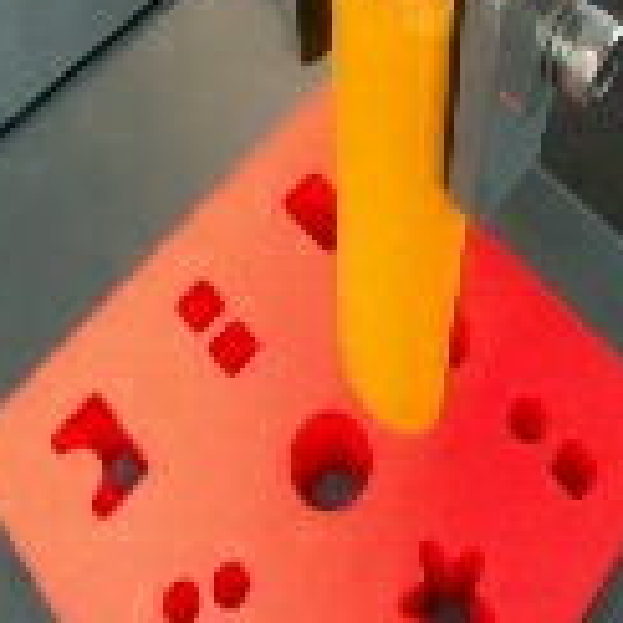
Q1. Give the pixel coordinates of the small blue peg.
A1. I can't answer that: there isn't a small blue peg in the photo.

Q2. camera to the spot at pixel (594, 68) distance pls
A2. ~11.1 cm

